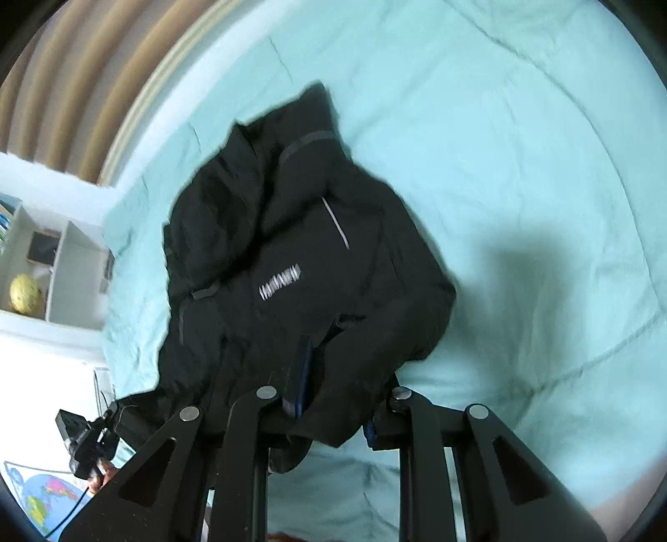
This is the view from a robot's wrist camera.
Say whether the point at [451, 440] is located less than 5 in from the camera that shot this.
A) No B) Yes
B
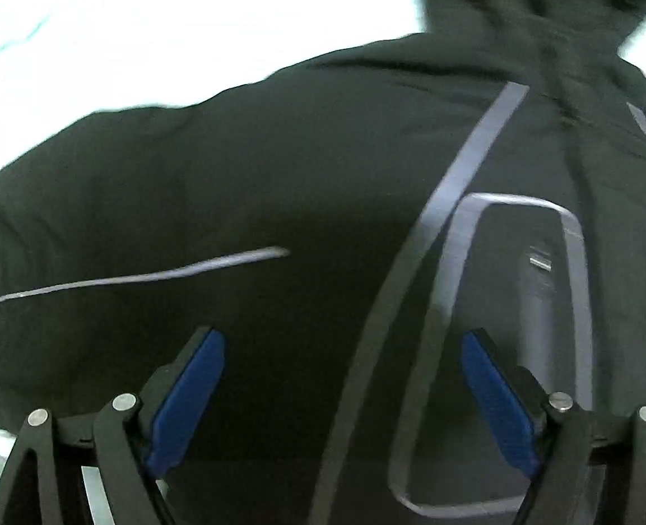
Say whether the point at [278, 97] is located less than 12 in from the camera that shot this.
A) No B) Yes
B
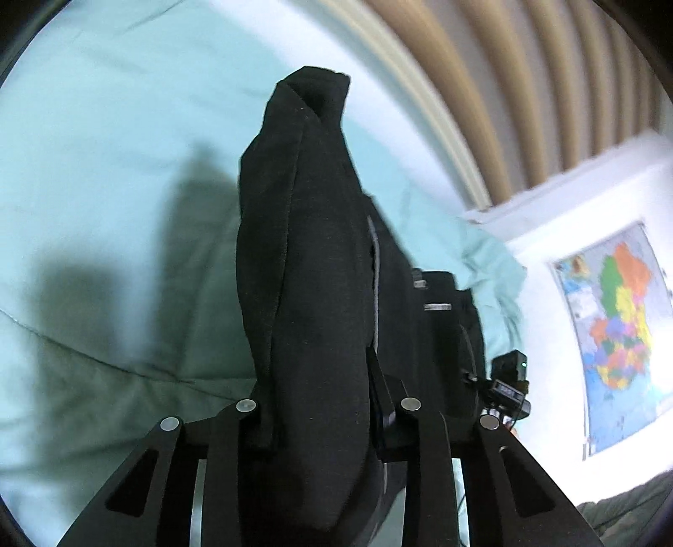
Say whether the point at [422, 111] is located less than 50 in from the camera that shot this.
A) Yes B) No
A
